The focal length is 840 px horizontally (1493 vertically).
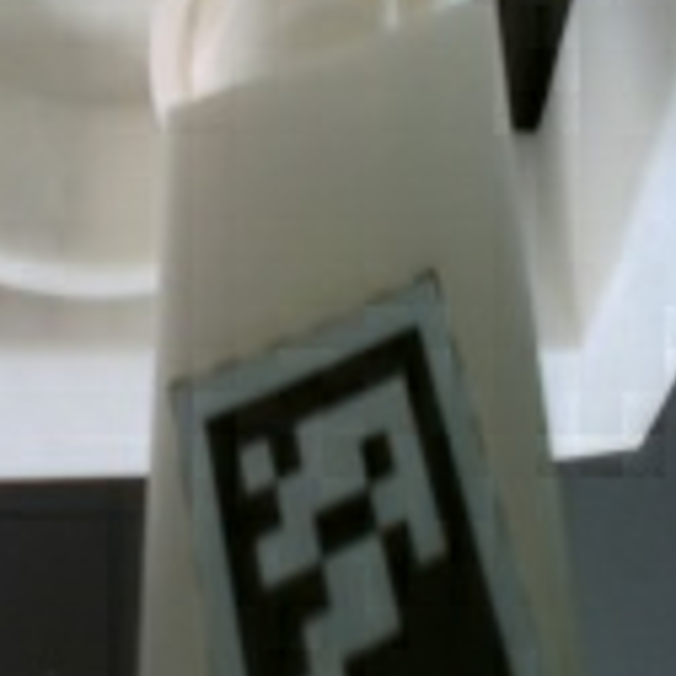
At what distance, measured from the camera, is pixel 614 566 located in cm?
24.8

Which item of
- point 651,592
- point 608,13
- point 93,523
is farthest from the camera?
point 651,592

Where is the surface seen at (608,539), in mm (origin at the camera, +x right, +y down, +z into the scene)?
(75, 31, 240)

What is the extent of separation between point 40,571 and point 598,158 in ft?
0.488

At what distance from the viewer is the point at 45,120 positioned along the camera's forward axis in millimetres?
137

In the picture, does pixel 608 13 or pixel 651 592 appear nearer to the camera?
pixel 608 13

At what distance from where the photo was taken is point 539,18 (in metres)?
0.150

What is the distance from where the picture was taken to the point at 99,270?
131 millimetres

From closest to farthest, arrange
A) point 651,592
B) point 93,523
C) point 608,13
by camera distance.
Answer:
point 608,13 → point 93,523 → point 651,592

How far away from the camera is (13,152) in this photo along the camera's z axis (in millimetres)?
134

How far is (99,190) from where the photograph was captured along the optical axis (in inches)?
5.33

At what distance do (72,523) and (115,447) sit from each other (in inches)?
2.79

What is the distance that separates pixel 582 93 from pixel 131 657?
15.7cm

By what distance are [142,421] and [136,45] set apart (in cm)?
3.5

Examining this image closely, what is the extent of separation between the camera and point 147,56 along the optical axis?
0.137 meters

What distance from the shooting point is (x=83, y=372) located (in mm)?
133

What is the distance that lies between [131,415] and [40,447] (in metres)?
0.016

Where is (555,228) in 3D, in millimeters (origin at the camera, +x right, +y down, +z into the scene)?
(38, -11, 152)

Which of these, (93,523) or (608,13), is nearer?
(608,13)

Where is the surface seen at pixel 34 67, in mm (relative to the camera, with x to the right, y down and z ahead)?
(-49, -25, 135)

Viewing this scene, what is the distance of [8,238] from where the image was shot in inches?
5.07

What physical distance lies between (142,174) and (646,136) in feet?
0.256
